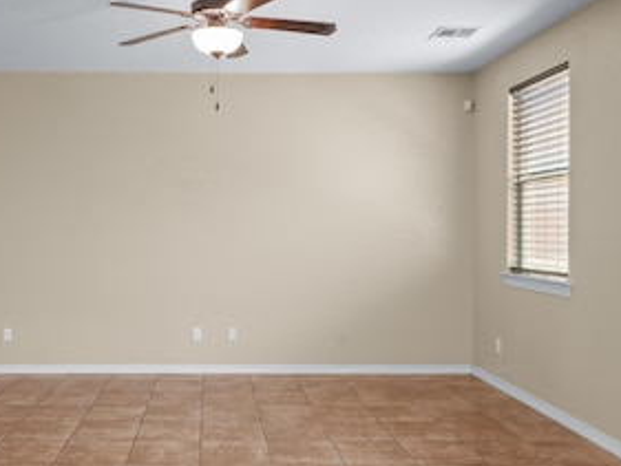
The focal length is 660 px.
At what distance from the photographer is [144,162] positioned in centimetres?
588

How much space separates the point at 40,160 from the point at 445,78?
3783mm

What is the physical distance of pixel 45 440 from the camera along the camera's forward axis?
12.9ft

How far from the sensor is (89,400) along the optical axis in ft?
16.1

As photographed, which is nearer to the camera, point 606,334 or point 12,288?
point 606,334

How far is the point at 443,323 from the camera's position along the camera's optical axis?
630 cm

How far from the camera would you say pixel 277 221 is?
6.07 meters

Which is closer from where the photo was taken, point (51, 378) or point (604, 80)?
point (604, 80)

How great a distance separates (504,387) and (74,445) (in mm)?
3494

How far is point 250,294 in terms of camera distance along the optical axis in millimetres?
6025

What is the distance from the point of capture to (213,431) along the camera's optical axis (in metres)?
4.26

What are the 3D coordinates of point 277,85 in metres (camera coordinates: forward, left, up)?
(6.04, 0.34, 1.35)

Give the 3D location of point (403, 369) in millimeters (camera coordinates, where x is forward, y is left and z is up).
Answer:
(6209, -804, -1256)

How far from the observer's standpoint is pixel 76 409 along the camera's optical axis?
15.3 feet

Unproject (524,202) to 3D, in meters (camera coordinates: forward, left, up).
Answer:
(5.54, -1.65, 0.24)

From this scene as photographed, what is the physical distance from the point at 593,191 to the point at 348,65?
234cm

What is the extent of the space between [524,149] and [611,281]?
1.61m

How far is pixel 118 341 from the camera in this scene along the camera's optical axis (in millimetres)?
5829

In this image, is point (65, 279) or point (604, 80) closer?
point (604, 80)

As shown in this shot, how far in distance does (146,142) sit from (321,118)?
162cm

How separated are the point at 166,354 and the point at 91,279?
0.97m
